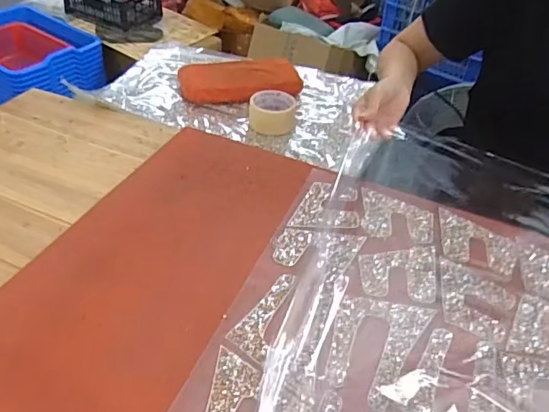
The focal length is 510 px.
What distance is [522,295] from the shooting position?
2.185ft

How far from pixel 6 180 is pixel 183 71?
0.475 meters

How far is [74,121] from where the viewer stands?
0.913 metres

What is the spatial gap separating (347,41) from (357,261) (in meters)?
1.410

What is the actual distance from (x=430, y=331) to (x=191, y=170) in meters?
0.424

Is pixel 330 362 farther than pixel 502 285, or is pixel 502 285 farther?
pixel 502 285

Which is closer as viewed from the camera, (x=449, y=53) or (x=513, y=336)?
(x=513, y=336)

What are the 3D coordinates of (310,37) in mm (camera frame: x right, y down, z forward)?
(129, -603, 1853)

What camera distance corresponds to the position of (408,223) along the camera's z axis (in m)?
0.757

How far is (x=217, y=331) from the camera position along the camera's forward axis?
1.929 feet

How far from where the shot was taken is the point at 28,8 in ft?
6.943

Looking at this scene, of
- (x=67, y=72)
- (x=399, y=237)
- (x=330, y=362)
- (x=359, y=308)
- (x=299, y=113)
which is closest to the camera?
(x=330, y=362)

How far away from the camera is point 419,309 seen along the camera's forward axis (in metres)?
0.633

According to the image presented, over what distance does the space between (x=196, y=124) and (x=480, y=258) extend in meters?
0.593

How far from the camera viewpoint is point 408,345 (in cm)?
59.5

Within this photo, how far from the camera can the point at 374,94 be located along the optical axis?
760 mm

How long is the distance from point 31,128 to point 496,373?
805 millimetres

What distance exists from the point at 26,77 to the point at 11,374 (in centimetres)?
154.7

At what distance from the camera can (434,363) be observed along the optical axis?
586mm

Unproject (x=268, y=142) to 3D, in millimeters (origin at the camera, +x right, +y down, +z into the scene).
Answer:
(-12, -125, 1014)

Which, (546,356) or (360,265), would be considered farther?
(360,265)

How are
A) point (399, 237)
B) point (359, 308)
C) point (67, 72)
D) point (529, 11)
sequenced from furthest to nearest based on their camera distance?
point (67, 72) → point (529, 11) → point (399, 237) → point (359, 308)

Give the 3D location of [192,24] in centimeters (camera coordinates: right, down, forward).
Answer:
(-34.6, -76.0, 216.4)
